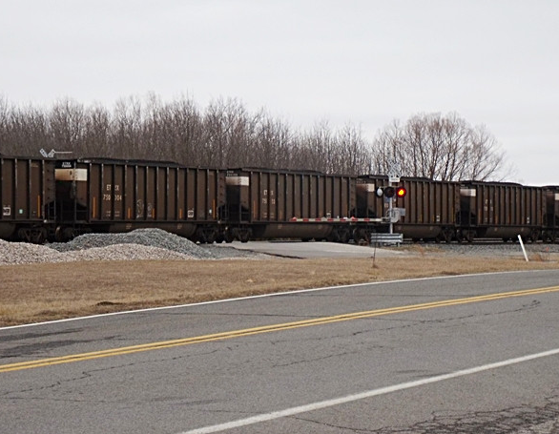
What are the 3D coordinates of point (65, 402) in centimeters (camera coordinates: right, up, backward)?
(-193, -167, -811)

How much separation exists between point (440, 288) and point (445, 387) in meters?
10.7

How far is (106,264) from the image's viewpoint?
2748 cm

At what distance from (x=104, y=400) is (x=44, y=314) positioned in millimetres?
7091

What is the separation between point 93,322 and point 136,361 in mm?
3830

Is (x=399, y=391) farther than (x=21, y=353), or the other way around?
(x=21, y=353)

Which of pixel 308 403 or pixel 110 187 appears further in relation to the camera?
pixel 110 187

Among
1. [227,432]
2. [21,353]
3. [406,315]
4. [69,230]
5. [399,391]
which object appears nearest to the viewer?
[227,432]

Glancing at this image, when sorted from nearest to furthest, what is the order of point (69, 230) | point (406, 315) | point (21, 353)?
point (21, 353) → point (406, 315) → point (69, 230)

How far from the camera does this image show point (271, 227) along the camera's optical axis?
4441cm

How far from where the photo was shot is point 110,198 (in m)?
38.4

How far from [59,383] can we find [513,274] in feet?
56.5

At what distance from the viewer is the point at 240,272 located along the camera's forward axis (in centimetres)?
2546

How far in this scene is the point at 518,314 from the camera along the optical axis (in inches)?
569

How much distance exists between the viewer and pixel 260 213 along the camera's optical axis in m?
43.6

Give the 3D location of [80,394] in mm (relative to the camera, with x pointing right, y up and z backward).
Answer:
(-1866, -1665, -8432)

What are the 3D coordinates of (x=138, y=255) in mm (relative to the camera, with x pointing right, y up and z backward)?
(-4839, -1313, -30901)

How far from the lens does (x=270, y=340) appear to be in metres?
11.8

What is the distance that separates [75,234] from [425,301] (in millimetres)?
24104

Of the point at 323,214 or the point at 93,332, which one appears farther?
the point at 323,214

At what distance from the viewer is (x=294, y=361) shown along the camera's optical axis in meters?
10.1

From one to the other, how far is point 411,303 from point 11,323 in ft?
22.4

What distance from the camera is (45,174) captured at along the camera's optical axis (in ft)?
120
